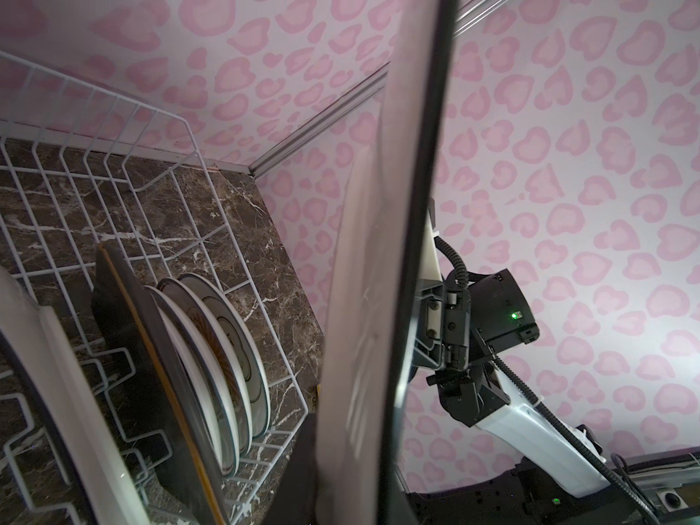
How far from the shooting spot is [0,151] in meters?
0.308

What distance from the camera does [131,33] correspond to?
0.327 meters

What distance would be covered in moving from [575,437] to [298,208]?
0.715 metres

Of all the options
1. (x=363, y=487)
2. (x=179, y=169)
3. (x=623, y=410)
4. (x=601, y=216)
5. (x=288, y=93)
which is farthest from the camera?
(x=623, y=410)

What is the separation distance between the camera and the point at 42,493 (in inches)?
9.63

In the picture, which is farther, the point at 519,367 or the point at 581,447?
the point at 519,367

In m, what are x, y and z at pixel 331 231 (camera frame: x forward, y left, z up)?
(0.822, 0.055, 0.081)

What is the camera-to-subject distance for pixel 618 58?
0.606 meters

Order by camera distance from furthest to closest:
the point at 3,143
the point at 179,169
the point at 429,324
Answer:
the point at 179,169
the point at 3,143
the point at 429,324

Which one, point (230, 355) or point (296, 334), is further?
point (296, 334)

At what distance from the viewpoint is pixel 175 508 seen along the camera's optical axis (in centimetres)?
33.1

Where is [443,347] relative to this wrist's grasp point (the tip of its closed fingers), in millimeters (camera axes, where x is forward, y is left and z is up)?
(162, -84, -17)

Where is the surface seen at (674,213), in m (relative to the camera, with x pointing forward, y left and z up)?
(0.633, -0.659, 0.094)

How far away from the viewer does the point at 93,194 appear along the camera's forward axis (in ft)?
1.250

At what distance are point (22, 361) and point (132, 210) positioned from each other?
0.383m

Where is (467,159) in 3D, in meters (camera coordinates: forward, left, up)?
(0.707, -0.274, 0.226)

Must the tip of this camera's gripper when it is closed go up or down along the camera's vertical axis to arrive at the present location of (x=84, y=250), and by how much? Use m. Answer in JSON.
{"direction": "up", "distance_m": 0.064}

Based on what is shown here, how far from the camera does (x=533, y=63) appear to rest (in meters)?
0.640

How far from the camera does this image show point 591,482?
366 millimetres

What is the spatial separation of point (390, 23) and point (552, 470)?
70.3 centimetres

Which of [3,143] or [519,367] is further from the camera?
[519,367]

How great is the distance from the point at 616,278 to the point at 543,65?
0.459m

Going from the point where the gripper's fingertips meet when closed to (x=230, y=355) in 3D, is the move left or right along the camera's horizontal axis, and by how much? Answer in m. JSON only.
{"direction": "left", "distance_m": 0.101}

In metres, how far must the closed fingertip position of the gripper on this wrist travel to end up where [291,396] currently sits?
0.541

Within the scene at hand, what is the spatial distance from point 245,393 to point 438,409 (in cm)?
71.5

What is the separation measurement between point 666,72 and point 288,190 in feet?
2.726

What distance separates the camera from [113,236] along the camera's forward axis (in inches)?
15.11
